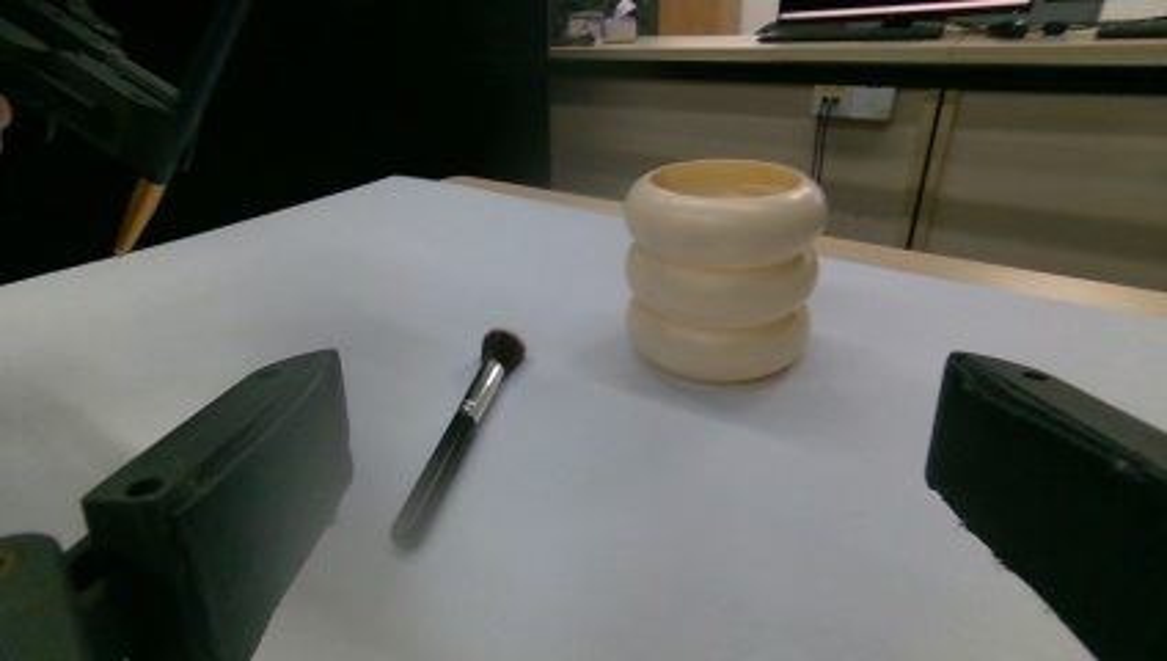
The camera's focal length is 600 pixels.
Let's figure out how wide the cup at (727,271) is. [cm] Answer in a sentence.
The cup at (727,271) is roughly 9.6 centimetres across.

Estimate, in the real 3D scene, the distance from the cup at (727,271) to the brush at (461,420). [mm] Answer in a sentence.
In the real scene, the cup at (727,271) and the brush at (461,420) are separated by 146 millimetres, point to point.

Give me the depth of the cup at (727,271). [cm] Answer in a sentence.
The camera is separated from the cup at (727,271) by 28.7 centimetres.

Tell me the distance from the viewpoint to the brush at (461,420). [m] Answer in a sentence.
Along the camera's viewing axis, the brush at (461,420) is 0.286 metres out.

